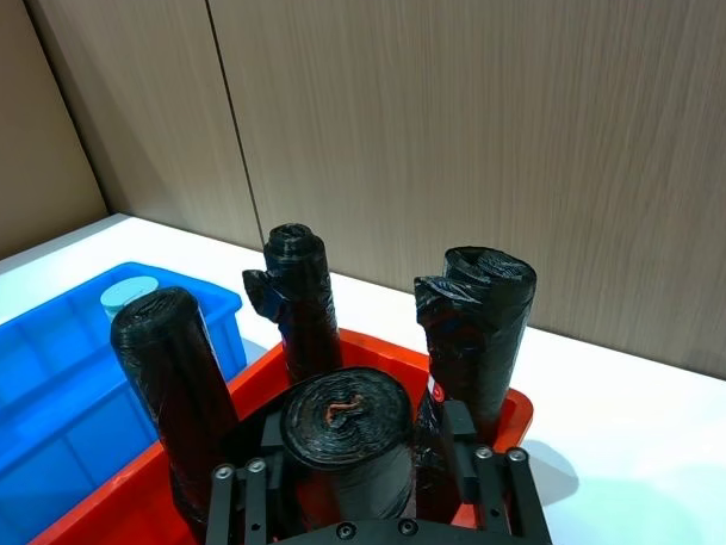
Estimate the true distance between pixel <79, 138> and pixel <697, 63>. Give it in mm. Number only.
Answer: 868
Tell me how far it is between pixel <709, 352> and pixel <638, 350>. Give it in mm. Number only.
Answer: 50
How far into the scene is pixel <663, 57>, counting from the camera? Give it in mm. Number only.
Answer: 300
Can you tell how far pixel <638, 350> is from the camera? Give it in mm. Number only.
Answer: 402
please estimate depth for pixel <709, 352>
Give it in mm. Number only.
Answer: 369
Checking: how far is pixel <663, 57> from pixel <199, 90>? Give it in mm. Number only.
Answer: 486
